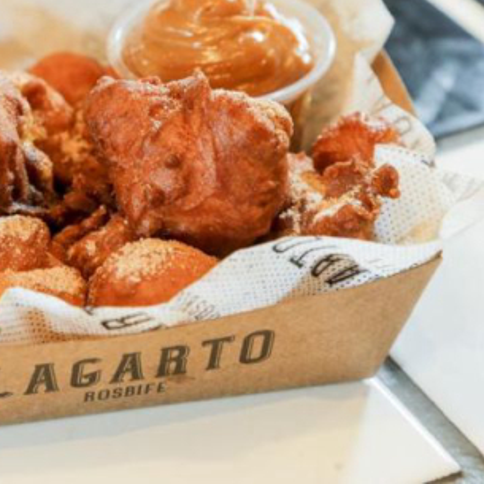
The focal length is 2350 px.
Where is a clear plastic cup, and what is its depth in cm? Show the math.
Location: (284, 7)
Opposite edges: (108, 35), (335, 51)
Apparent span = √((335 − 108)² + (51 − 35)²) = 228 px
Actual span ≈ 6.3 cm
Distance from the camera = focal length × actual span ÷ apparent span = 2350 × 6.3 ÷ 228 = 64.9 cm
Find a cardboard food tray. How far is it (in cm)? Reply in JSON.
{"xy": [119, 359], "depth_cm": 55.8}
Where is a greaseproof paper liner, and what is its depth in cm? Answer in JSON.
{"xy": [3, 21], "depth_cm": 69.3}
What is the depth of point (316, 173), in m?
0.604
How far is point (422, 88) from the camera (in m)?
0.696
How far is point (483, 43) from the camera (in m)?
0.717
